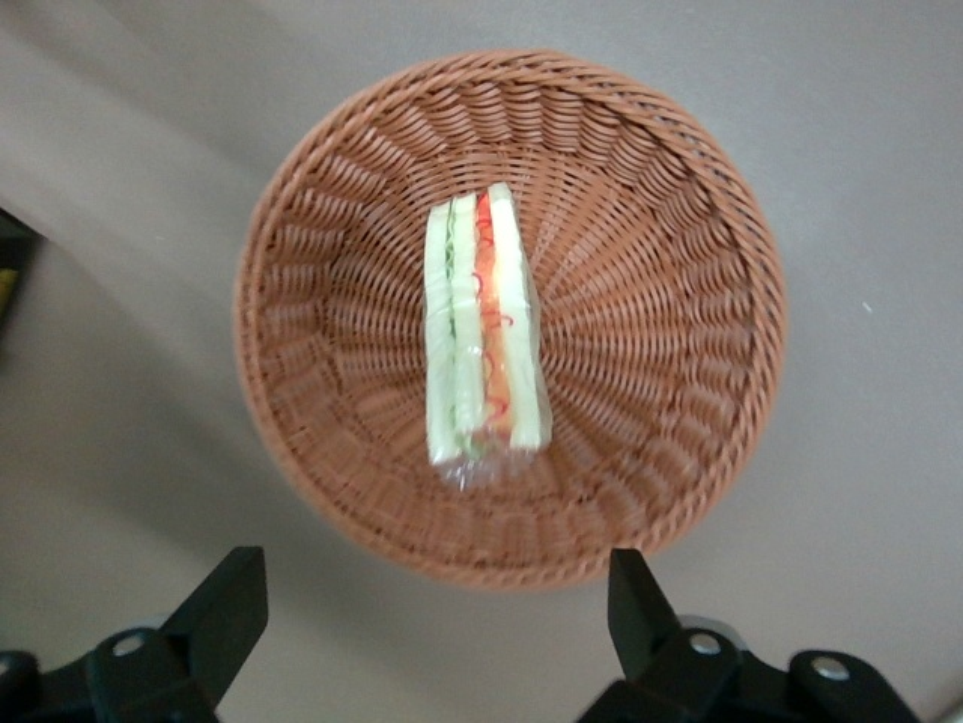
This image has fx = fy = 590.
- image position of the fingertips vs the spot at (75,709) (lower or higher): higher
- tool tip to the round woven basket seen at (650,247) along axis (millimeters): 184
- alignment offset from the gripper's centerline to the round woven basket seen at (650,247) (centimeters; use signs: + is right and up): 11, 9
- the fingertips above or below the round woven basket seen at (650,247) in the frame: below
